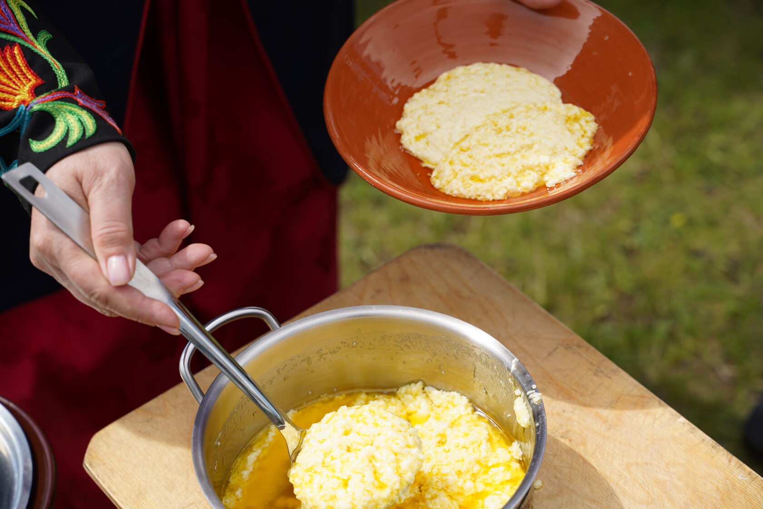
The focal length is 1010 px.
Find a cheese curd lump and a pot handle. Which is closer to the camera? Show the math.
Cheese curd lump: at (494, 131), depth: about 72.6 cm
Pot handle: at (212, 329), depth: about 64.2 cm
Compare the depths: 64.2 < 72.6
Closer to the camera: pot handle
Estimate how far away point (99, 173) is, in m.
0.58
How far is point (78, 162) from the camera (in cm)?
57.7
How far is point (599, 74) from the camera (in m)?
0.74
